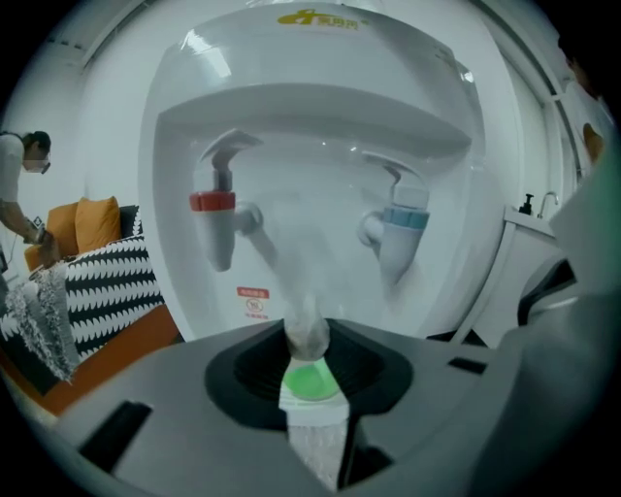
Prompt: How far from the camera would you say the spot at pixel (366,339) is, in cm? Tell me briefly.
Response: Roughly 6.9 cm.

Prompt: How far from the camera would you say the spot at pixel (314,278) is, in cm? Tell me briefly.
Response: Around 12.9 cm.

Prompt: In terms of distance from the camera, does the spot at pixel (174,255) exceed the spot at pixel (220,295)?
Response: No.

